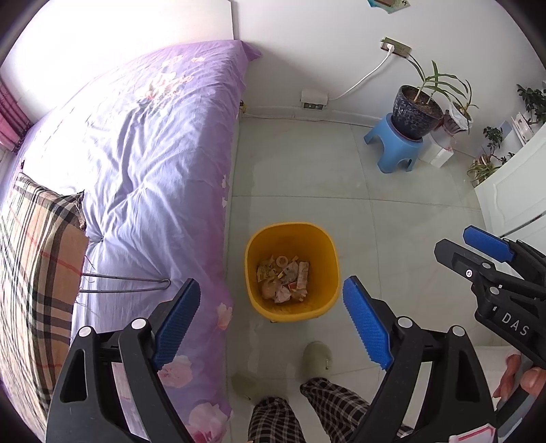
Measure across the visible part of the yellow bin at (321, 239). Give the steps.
Real span ~ 22.7 cm
Edge pixels: (285, 222), (298, 321)
Apparent span = sqrt((298 - 285)**2 + (321 - 222)**2) = 100 px
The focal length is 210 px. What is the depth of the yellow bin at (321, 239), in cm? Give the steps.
Depth = focal length * real span / apparent span = 210 * 22.7 / 100 = 47.7 cm
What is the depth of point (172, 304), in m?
0.09
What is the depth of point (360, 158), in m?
1.03
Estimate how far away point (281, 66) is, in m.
0.80
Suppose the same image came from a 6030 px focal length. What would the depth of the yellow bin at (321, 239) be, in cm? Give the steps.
Depth = focal length * real span / apparent span = 6030 * 22.7 / 100 = 1368.8 cm
